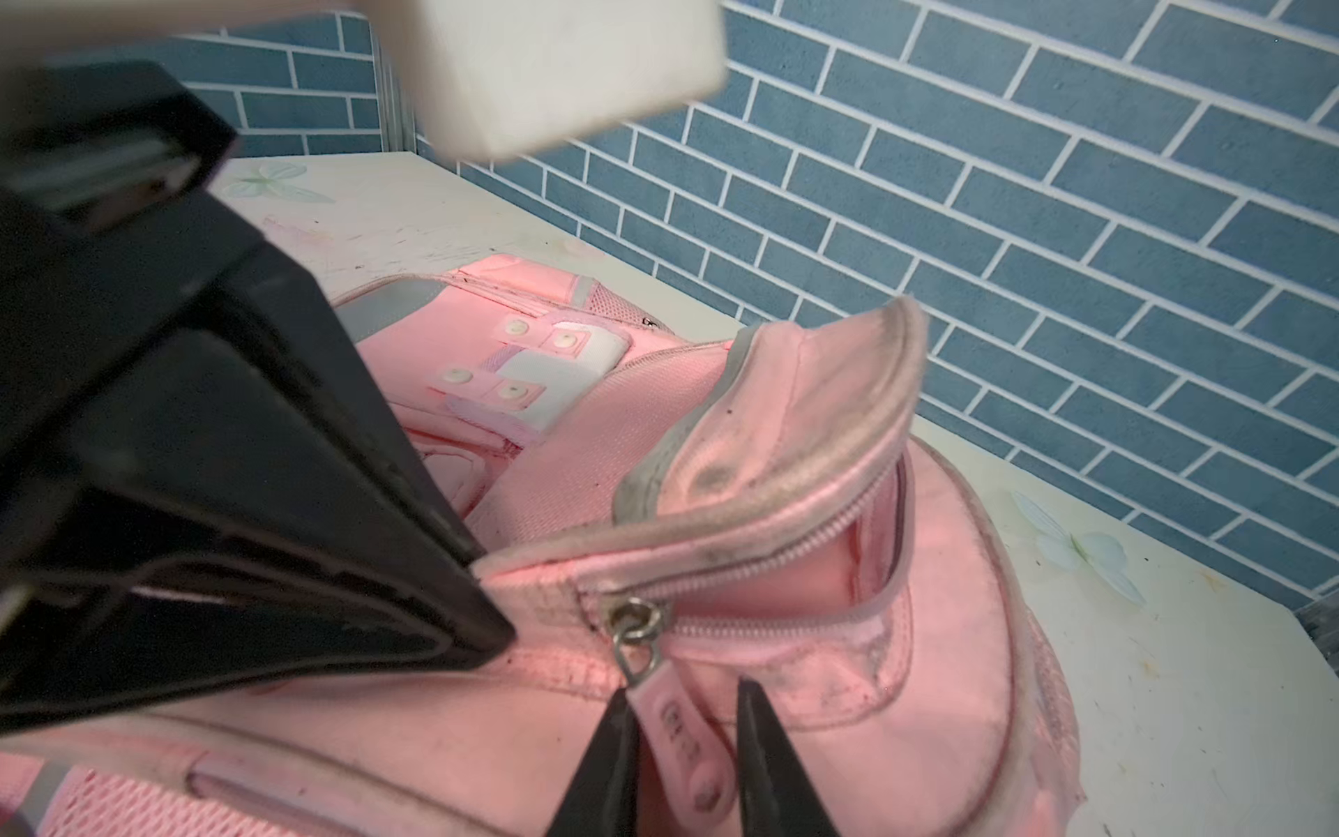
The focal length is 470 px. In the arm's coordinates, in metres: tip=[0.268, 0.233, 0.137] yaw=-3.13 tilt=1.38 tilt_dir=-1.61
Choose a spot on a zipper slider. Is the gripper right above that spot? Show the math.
Zipper slider: pixel (690, 754)
Spot straight below the gripper: below the image
Offset right in the image ≈ -0.001 m
Offset up in the image ≈ -0.013 m (as if seen from straight overhead; perspective puts the point's pixel above the landing spot)
Image right, in the arm's axes = (cos(yaw), sin(yaw)) = (cos(-3.13), sin(-3.13)) = (-1.000, -0.012)
Image up, in the arm's axes = (-sin(yaw), cos(yaw)) = (0.012, -1.000)
Move = offset right * image right + offset up * image up = -0.001 * (-1.000, -0.012) + (-0.013) * (0.012, -1.000) = (0.001, 0.013) m
New position = tip + move = (0.268, 0.233) + (0.001, 0.013) = (0.269, 0.246) m
Distance to move = sqrt(0.001^2 + 0.013^2) = 0.013 m
Lined up (within 0.02 m)? 0.013 < 0.02, so yes
